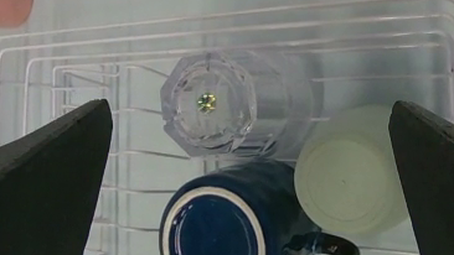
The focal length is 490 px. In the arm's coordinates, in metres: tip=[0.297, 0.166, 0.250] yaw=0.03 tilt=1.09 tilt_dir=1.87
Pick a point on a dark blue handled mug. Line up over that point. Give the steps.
Dark blue handled mug: at (238, 235)
Where the gripper would land: (359, 116)
Error right in the image ≈ -0.074 m
Error up in the image ≈ -0.069 m
Image right, in the arm's axes = (cos(yaw), sin(yaw)) = (cos(0.03), sin(0.03)) = (1.000, 0.030)
Image up, in the arm's axes = (-sin(yaw), cos(yaw)) = (-0.030, 1.000)
Move = error right × image right + error up × image up = -0.074 × (1.000, 0.030) + (-0.069) × (-0.030, 1.000) = (-0.072, -0.071) m
New position = tip + move = (0.297, 0.166) + (-0.072, -0.071) = (0.225, 0.095) m
Length of the move = √((-0.072)² + (-0.071)²) = 0.101 m
Lined up already (within 0.02 m)? 0.101 ≥ 0.02, so no
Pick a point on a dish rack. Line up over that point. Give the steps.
Dish rack: at (378, 50)
Where the gripper would land: (359, 116)
Error right in the image ≈ -0.011 m, ignoring height (the point only appears right of the landing spot because of the viewpoint)
Error up in the image ≈ 0.050 m
Image right, in the arm's axes = (cos(yaw), sin(yaw)) = (cos(0.03), sin(0.03)) = (1.000, 0.030)
Image up, in the arm's axes = (-sin(yaw), cos(yaw)) = (-0.030, 1.000)
Move = error right × image right + error up × image up = -0.011 × (1.000, 0.030) + 0.050 × (-0.030, 1.000) = (-0.012, 0.050) m
New position = tip + move = (0.297, 0.166) + (-0.012, 0.050) = (0.285, 0.216) m
Length of the move = √((-0.012)² + 0.050²) = 0.051 m
Lined up already (within 0.02 m)? 0.051 ≥ 0.02, so no
